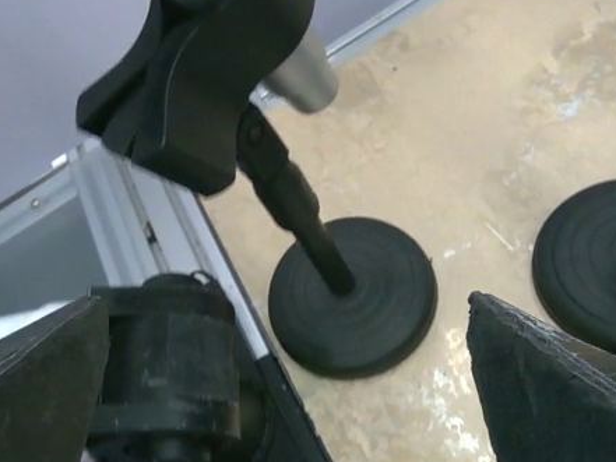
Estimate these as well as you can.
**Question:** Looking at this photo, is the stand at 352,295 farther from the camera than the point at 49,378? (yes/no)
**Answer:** Yes

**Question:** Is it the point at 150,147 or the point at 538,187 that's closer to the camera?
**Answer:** The point at 150,147

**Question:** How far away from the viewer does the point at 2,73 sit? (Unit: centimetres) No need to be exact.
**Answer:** Around 46cm

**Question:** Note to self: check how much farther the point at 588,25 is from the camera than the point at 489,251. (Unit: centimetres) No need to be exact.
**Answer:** Around 6cm

